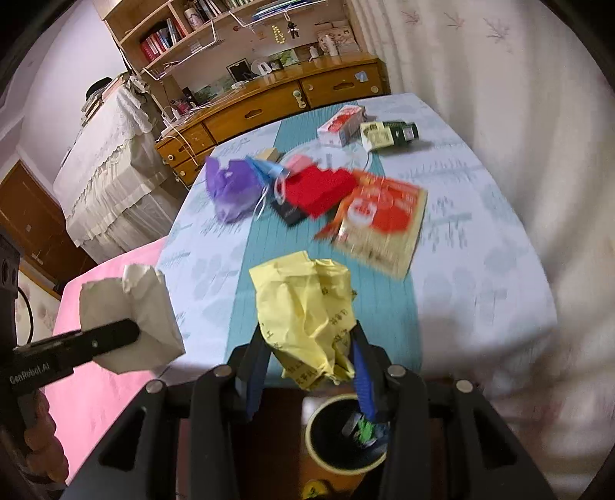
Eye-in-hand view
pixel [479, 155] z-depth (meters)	0.31
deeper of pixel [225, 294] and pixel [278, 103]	pixel [278, 103]
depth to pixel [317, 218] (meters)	0.31
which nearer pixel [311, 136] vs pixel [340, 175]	pixel [340, 175]
